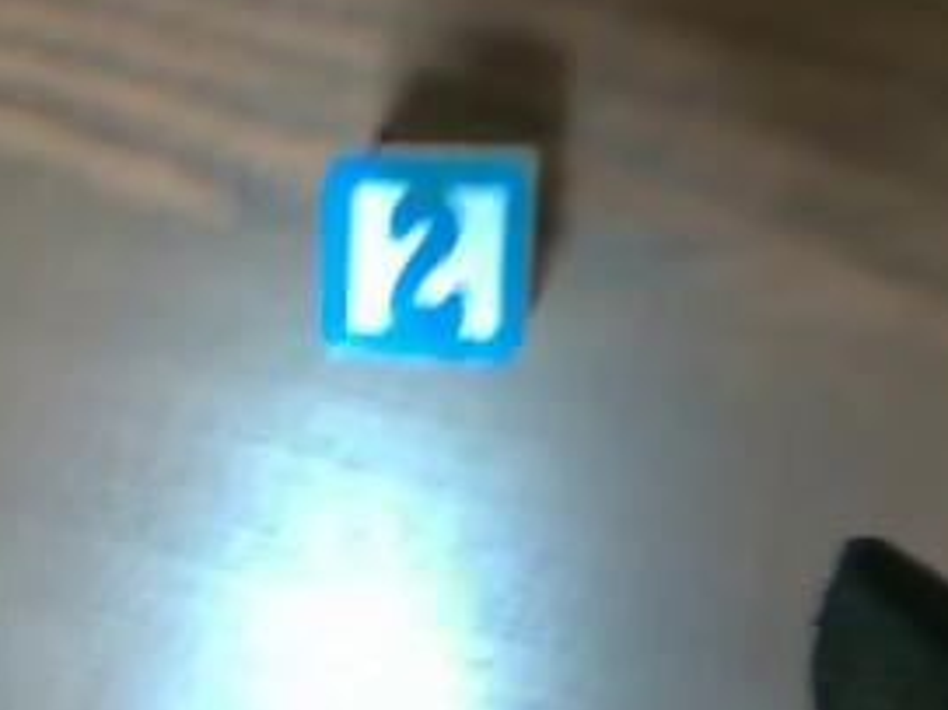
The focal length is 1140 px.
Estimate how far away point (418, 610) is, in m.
0.20
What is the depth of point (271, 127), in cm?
20.0
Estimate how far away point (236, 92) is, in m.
0.20
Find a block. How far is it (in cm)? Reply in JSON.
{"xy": [425, 208], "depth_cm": 16.4}
